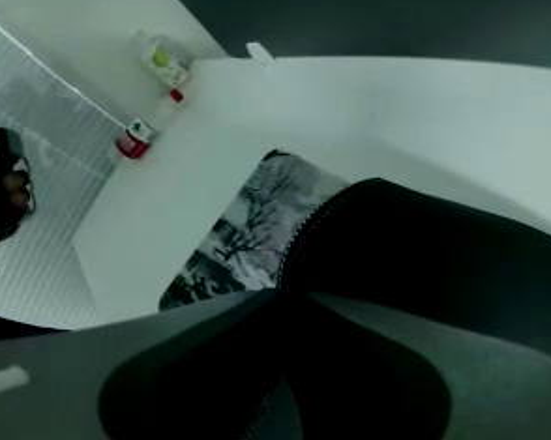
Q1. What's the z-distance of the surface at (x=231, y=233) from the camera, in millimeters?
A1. 352 millimeters

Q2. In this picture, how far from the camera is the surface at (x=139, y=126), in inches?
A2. 22.2 inches

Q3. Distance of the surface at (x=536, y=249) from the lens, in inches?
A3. 6.9 inches

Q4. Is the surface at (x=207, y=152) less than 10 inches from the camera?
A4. no

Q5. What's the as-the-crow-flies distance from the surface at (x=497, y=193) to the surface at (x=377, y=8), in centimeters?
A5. 24.7 centimeters

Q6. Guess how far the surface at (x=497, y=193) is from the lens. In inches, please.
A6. 8.4 inches

